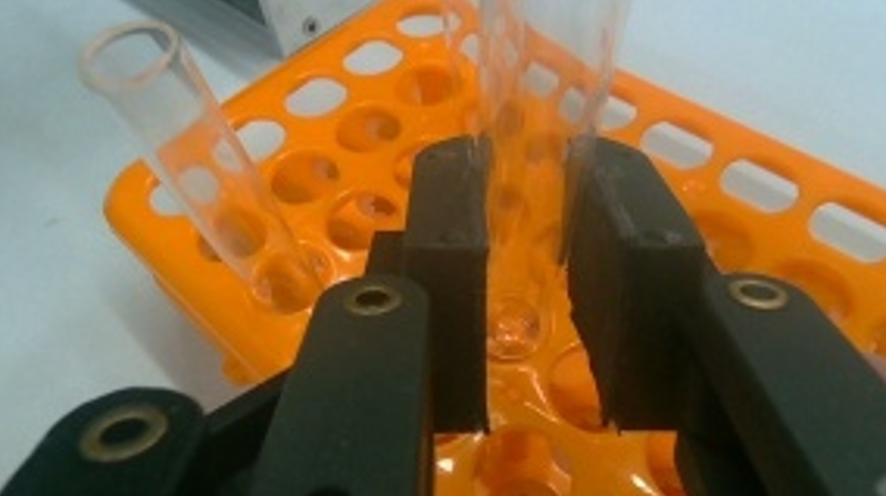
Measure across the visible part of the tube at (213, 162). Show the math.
Physical span ≈ 1.4 cm
Edge pixels: (172, 194), (239, 143)
Span in the image = √((239 - 172)² + (194 - 143)²) = 84 px
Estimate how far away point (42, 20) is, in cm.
31.6
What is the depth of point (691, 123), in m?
0.177
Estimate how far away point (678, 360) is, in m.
0.080
